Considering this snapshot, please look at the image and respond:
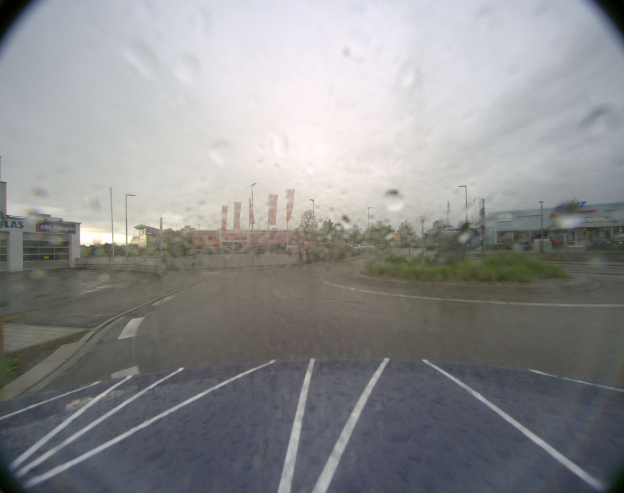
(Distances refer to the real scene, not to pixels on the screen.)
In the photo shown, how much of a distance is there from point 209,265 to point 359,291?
36.4 meters

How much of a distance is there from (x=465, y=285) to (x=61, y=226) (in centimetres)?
3362

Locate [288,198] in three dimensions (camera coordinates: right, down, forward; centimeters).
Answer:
(-332, -673, 2957)

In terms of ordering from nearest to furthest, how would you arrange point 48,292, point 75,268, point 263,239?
point 48,292, point 75,268, point 263,239

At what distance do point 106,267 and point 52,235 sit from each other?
695cm

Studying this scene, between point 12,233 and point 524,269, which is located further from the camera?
point 12,233

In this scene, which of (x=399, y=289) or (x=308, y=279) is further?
(x=308, y=279)

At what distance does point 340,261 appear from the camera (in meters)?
28.6

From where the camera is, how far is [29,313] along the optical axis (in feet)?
20.9

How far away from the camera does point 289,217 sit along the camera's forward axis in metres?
29.4

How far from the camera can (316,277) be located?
44.9 feet

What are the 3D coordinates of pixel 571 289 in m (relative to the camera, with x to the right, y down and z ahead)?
(8.11, 1.26, 6.88)

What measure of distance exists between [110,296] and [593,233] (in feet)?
161

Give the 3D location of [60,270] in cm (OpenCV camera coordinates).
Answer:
(-2432, 209, 2105)

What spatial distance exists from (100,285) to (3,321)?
714 centimetres

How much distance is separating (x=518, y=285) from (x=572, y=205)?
3934 centimetres

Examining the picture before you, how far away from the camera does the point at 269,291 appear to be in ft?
30.7

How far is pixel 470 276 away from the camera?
8.23m

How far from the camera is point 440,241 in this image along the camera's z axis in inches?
493

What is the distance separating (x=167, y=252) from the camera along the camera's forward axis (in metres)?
49.5

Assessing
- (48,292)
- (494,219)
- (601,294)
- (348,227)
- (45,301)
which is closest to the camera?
(601,294)

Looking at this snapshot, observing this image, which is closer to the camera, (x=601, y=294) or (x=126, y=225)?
(x=601, y=294)

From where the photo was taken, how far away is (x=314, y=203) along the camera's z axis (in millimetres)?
28667
